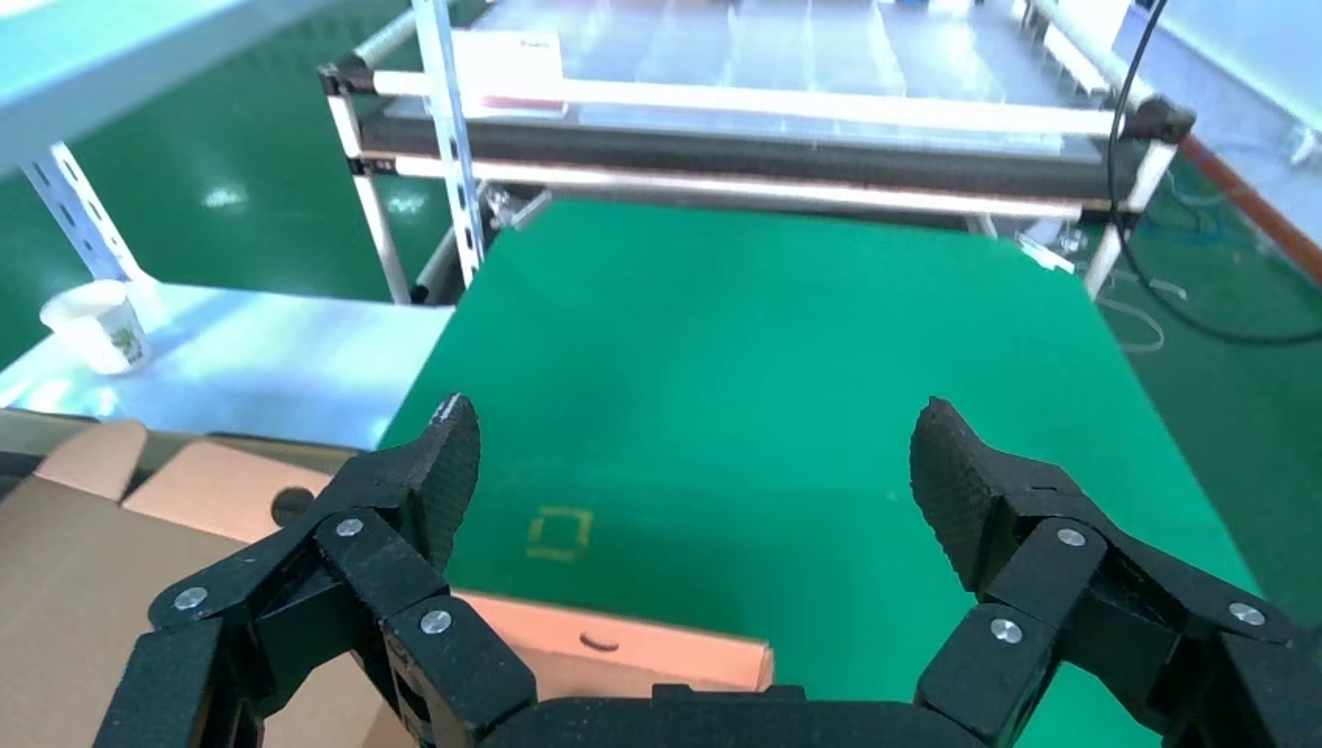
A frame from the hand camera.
Question: The paper cup length?
[1] 16.8 cm
[2] 9.8 cm
Answer: 2

